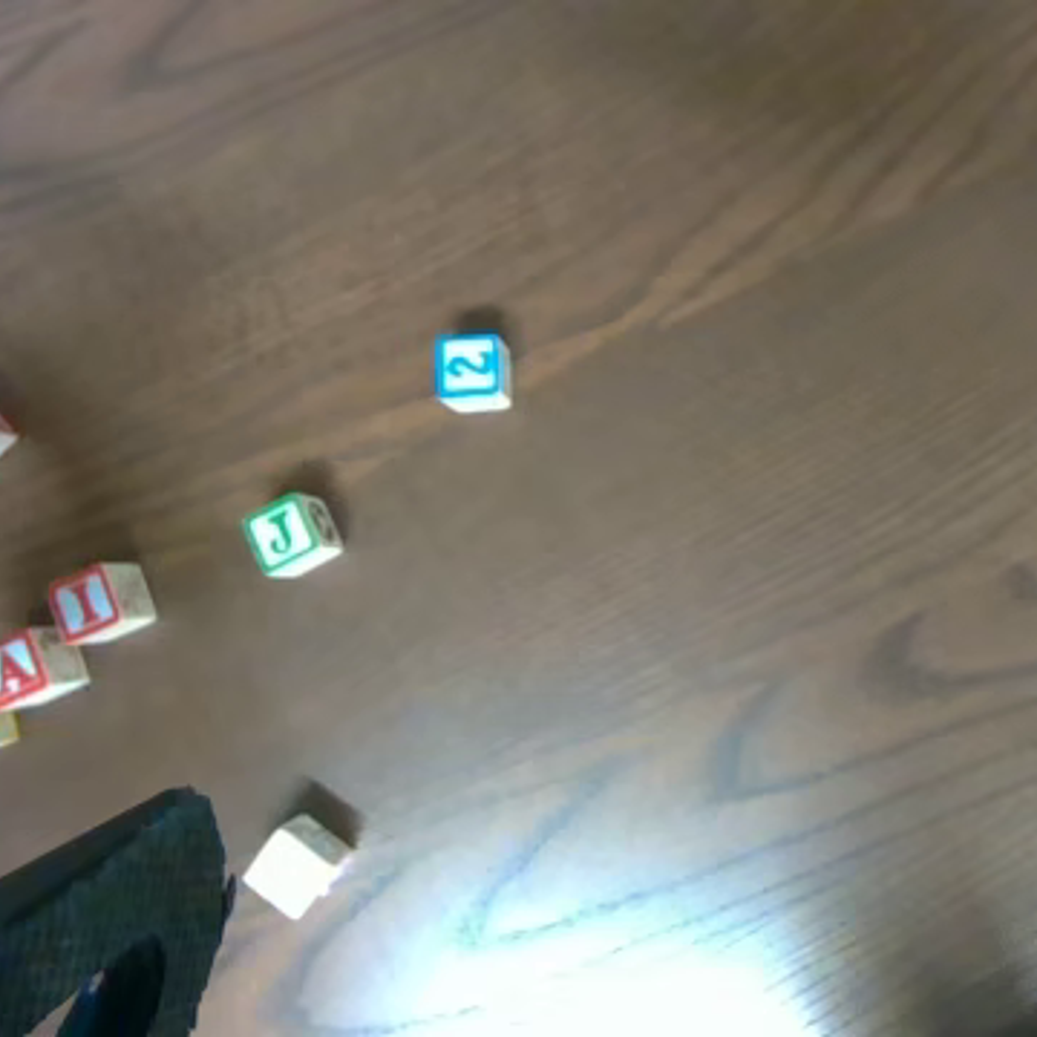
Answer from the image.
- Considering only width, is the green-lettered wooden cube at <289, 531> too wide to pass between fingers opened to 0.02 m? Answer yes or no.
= yes
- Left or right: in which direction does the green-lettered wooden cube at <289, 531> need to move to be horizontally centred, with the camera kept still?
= right
